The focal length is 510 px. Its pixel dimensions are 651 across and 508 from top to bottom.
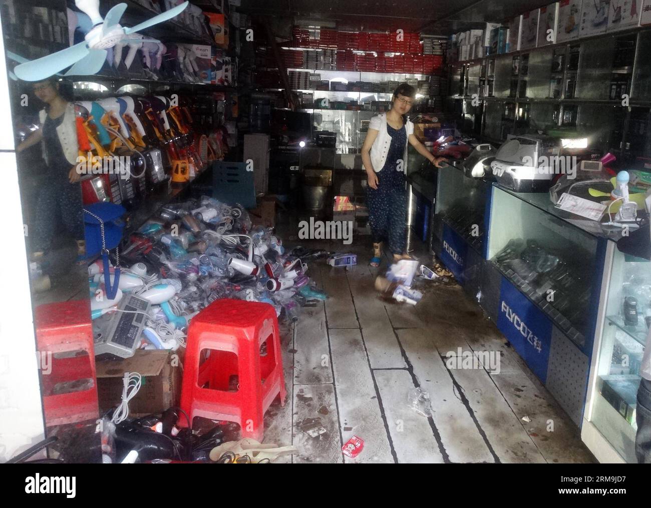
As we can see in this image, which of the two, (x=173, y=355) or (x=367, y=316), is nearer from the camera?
(x=173, y=355)

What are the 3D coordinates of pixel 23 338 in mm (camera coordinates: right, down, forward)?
(-1003, 281, 1706)

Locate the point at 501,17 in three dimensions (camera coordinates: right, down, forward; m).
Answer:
(2.14, -2.89, 6.28)

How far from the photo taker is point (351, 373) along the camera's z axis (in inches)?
122

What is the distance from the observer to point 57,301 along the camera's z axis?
6.93 feet

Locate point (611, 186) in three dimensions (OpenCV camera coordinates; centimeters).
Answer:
(158, -37, 285)

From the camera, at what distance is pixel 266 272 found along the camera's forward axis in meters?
3.97

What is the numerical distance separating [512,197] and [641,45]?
1566 mm

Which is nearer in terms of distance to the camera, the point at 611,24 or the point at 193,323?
the point at 193,323

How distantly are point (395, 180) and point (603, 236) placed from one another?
258 centimetres

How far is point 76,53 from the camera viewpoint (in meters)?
1.65

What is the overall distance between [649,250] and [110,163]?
8.91ft

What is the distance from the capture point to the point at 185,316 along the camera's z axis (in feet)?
9.96

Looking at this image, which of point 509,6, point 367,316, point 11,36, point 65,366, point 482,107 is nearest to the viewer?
point 11,36

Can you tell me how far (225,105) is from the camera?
254 inches

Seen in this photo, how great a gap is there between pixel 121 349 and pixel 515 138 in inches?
120

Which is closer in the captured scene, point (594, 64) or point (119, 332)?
point (119, 332)

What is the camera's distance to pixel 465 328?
147 inches

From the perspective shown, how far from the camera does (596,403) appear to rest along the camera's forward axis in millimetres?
2346

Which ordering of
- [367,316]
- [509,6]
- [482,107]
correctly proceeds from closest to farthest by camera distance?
1. [367,316]
2. [509,6]
3. [482,107]

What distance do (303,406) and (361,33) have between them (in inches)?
281

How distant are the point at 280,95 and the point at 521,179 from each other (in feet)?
19.2

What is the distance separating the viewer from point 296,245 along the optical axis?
564 cm
